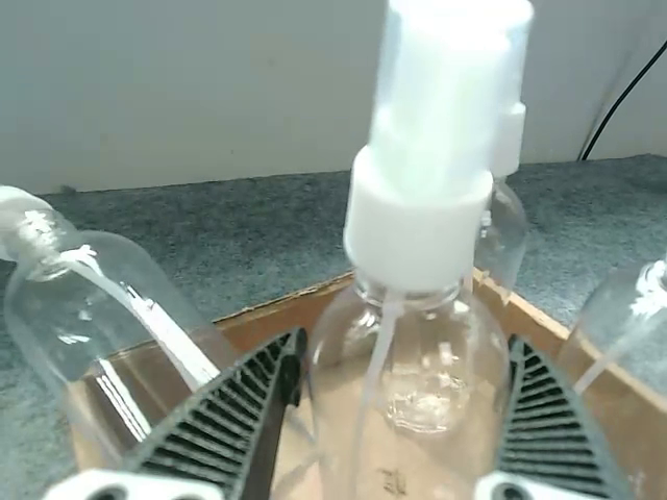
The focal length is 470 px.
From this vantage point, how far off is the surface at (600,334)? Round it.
Roughly 12 cm.
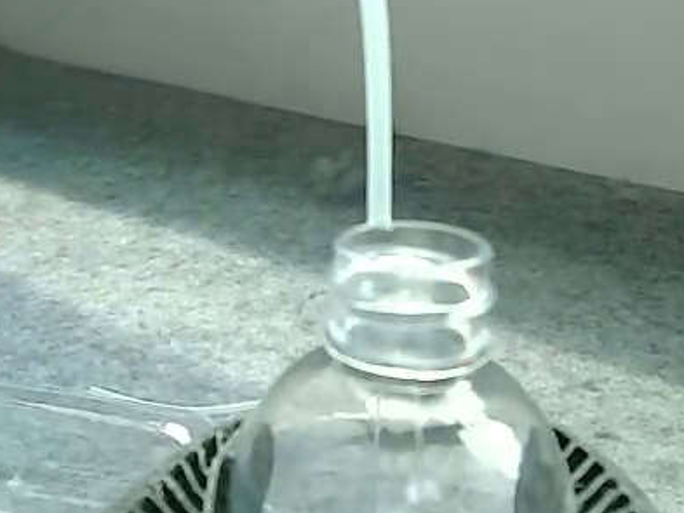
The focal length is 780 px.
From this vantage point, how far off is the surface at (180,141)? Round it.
Roughly 52 cm.
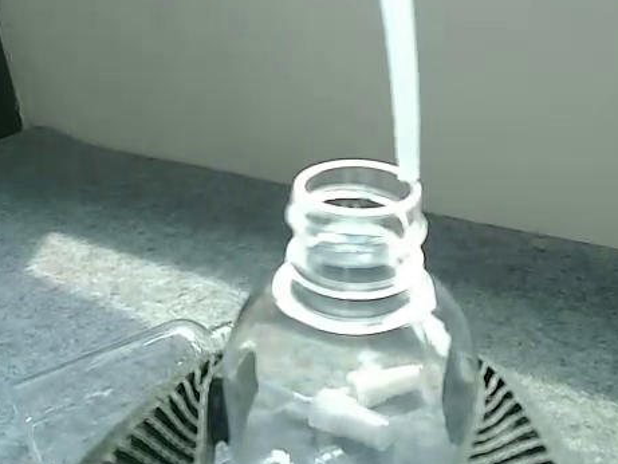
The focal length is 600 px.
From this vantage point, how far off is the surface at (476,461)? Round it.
Roughly 10 cm.
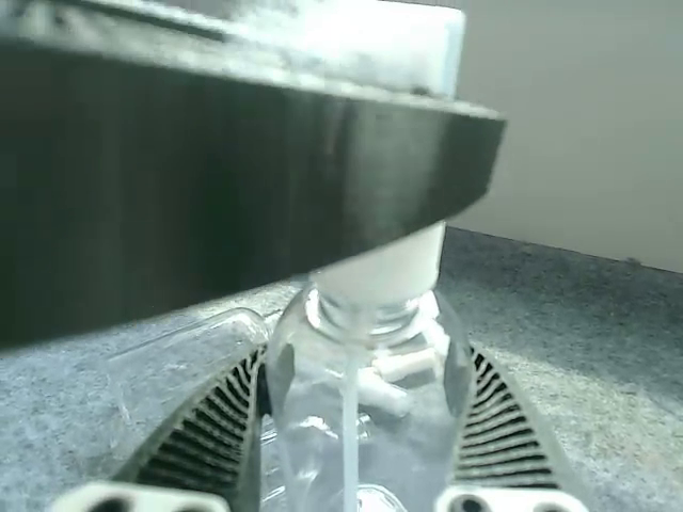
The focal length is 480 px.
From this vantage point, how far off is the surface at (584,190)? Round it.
Roughly 42 cm.
